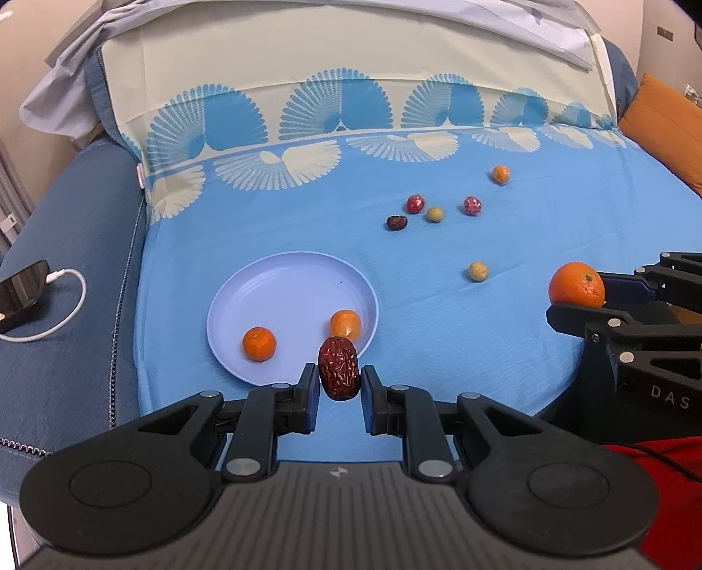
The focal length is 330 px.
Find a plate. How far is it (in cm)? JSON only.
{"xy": [281, 281], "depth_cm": 42.0}
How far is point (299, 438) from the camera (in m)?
0.29
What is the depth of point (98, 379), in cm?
25.6
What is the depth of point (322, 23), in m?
0.52
